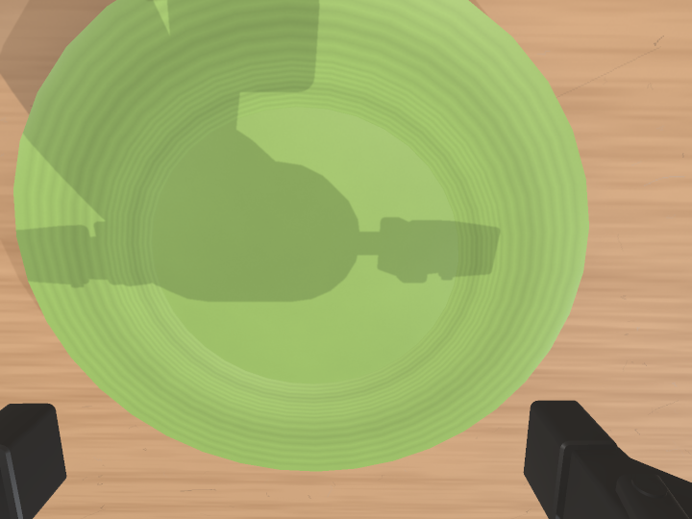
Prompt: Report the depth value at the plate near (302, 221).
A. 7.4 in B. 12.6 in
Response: A. 7.4 in

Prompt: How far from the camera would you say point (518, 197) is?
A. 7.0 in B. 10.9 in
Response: A. 7.0 in

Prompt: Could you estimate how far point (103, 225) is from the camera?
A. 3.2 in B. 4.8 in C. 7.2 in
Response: C. 7.2 in

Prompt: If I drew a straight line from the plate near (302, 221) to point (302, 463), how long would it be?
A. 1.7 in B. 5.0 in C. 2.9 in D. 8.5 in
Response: B. 5.0 in

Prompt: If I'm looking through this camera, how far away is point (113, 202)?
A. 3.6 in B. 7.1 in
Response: B. 7.1 in

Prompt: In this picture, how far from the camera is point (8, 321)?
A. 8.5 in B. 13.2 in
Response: A. 8.5 in

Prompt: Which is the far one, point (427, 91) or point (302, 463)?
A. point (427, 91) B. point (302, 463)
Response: B. point (302, 463)

